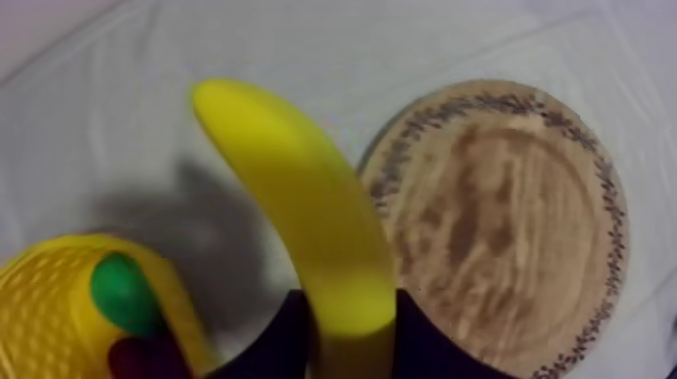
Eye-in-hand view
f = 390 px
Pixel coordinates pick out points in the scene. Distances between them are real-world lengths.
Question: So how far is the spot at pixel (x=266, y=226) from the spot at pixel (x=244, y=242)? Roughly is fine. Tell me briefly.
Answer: About 25 millimeters, straight-line.

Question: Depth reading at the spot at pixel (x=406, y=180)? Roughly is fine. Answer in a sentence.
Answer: Its depth is about 348 millimeters.

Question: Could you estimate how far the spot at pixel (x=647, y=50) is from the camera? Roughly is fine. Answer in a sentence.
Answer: I'd estimate 386 millimeters.

